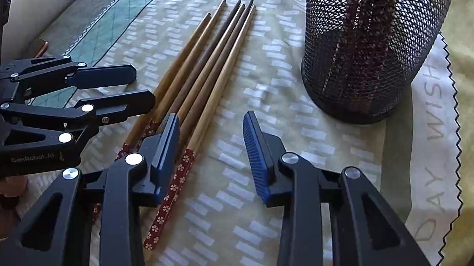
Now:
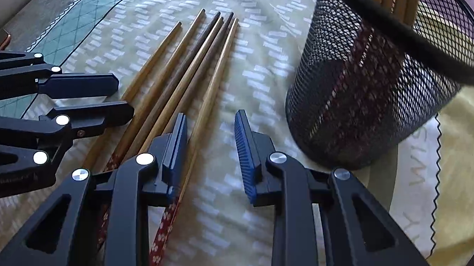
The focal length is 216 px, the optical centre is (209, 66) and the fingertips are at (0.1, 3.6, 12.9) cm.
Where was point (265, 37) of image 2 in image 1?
[280, 17]
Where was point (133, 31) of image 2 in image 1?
[165, 24]
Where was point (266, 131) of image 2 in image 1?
[284, 93]
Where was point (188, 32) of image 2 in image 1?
[212, 19]
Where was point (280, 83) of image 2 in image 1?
[295, 52]
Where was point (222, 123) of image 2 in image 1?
[246, 88]
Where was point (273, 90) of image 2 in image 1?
[289, 58]
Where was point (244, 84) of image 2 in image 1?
[264, 56]
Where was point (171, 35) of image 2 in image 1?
[203, 23]
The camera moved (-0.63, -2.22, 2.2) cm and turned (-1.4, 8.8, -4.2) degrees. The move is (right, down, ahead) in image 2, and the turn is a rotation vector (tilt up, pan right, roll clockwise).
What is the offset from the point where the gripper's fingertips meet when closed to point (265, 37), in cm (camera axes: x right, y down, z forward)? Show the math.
Same point in image 1: (280, 17)
Lens distortion: too large to triangulate
Estimated depth ≈ 16.9 cm
Right of the camera = (x - centre x) × depth / focal length = (265 - 209) × 16.9 / 216 = 4.4 cm
Down from the camera = (y - centre y) × depth / focal length = (37 - 66) × 16.9 / 216 = -2.3 cm
From the fingertips = (right, down, depth) - fingertips = (4.4, -2.3, 16.9) - (0.1, 3.6, 12.9) = (4.3, -5.9, 4.0) cm
Between the fingers? no
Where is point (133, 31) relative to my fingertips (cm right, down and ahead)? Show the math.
Same point in image 1: (165, 24)
Lens distortion: small
With the camera's turn undone = (165, 24) rotated by (1.4, -8.8, 4.2) degrees = (132, 12)
Disparity in y = 12 - 31 = -19 px
Pixels from centre = 12 - 66 = -54 px
Depth = (focal length × move down - pixels from centre × move ahead) / disparity = (216 × (-2.22) - (-54) × 2.2) / (-19) = (-479.52 - (-118.8)) / (-19) = -360.72 / (-19) = 19.0 cm
Right of the camera ≈ -7.0 cm
Down from the camera ≈ -3.2 cm
From the fingertips = (right, down, depth) - fingertips = (-7.0, -3.2, 19.0) - (0.1, 3.6, 12.9) = (-7.1, -6.8, 6.1) cm
Between the fingers? no
